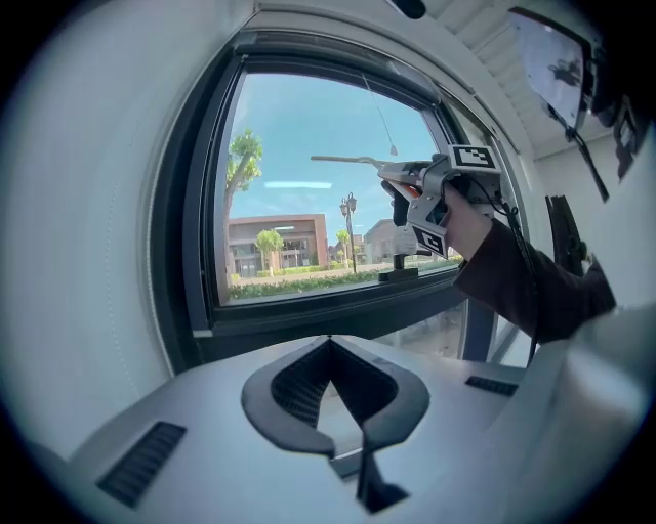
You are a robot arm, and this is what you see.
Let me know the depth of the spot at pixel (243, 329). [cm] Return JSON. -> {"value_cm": 21.0}
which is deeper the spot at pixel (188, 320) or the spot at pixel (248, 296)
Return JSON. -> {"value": "spot at pixel (248, 296)"}
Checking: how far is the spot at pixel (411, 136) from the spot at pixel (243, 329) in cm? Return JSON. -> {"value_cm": 81.6}
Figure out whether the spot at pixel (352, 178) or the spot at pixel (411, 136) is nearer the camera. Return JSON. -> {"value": "spot at pixel (352, 178)"}
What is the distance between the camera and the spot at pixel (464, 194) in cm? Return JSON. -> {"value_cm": 14.8}
